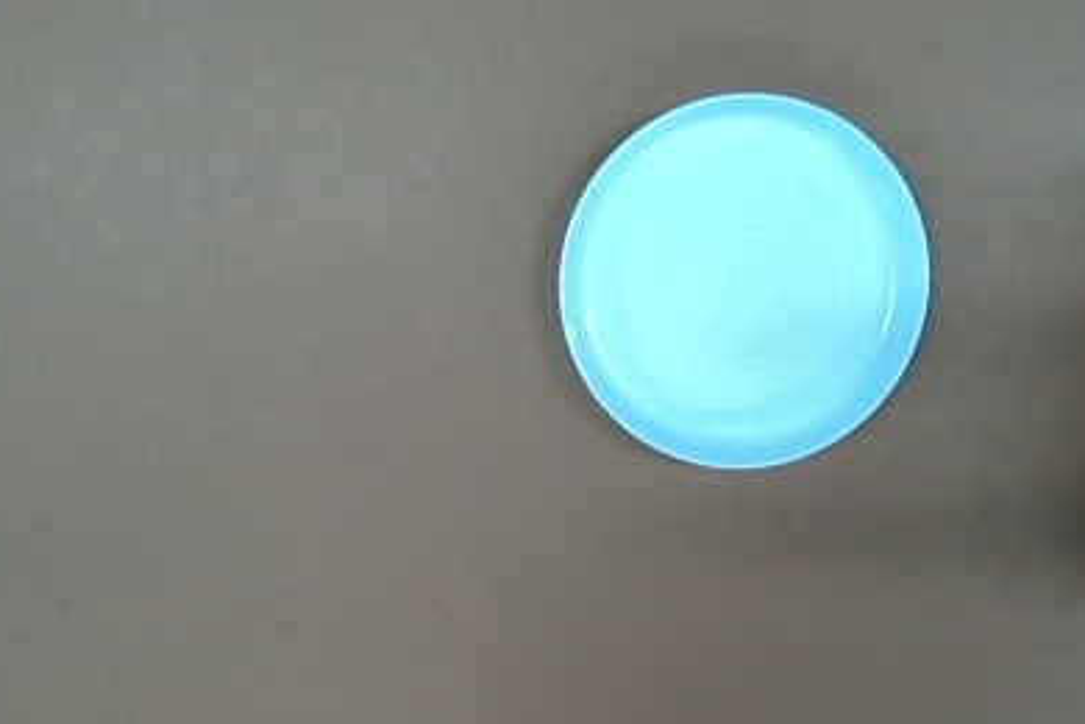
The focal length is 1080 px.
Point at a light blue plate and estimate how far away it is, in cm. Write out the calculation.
Location: (744, 252)
Edge pixels: (744, 96), (744, 466)
Size in the image = 466 - 96 = 370 px
Actual size ≈ 18.5 cm
Distance from the camera = focal length × actual size / size in the image = 1080 × 18.5 / 370 = 54.0 cm
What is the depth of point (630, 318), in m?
0.559
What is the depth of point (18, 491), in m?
0.590
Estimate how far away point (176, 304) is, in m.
0.565
